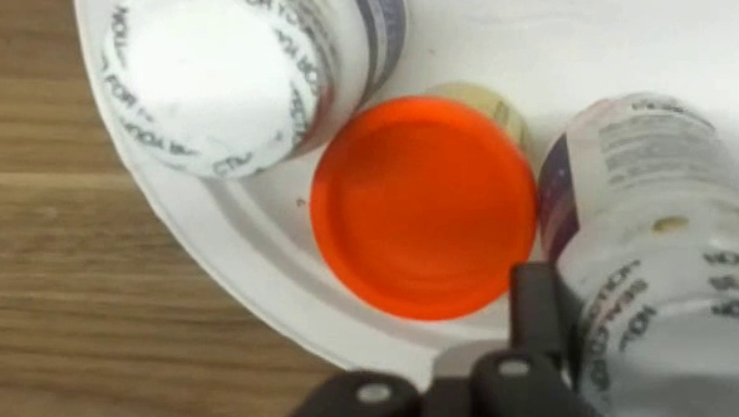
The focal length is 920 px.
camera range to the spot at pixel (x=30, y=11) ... 0.26 metres
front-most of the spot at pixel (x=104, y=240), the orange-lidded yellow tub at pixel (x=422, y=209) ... the orange-lidded yellow tub at pixel (x=422, y=209)
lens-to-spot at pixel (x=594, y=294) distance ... 0.14 metres
